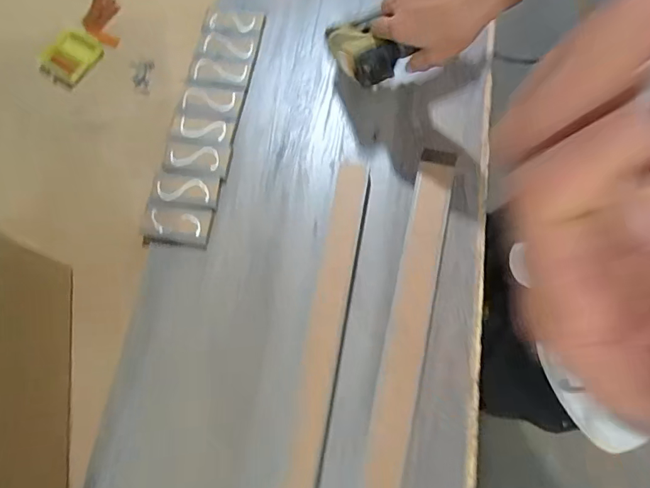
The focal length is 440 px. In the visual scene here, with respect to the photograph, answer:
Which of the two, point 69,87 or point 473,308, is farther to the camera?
point 69,87

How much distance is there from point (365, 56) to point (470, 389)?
1.200 feet

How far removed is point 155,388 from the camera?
0.55 meters

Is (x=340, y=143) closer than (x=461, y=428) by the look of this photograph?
No

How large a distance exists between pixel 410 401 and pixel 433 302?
0.10 metres

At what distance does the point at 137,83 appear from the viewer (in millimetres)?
600

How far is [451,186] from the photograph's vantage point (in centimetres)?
50.0

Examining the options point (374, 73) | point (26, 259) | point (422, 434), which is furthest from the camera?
point (26, 259)

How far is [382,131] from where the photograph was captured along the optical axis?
1.810 ft

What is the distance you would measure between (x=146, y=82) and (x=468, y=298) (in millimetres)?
496

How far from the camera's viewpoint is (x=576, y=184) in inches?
12.20

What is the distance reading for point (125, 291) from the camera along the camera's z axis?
0.58m

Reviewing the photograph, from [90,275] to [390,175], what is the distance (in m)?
0.40

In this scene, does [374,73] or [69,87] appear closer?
[374,73]

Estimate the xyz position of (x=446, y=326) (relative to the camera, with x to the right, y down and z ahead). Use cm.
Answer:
(12.8, 8.7, 46.5)

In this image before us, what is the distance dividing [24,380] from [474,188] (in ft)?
1.90

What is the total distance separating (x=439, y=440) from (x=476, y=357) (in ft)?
0.30

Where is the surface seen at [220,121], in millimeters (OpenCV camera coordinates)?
(-131, -155, 558)

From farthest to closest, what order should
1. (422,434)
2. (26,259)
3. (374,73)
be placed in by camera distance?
(26,259), (374,73), (422,434)

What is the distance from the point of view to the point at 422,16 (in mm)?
409

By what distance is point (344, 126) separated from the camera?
550mm

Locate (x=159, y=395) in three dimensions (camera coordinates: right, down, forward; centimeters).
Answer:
(-20.4, 18.8, 54.9)

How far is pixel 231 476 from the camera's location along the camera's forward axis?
1.679 feet
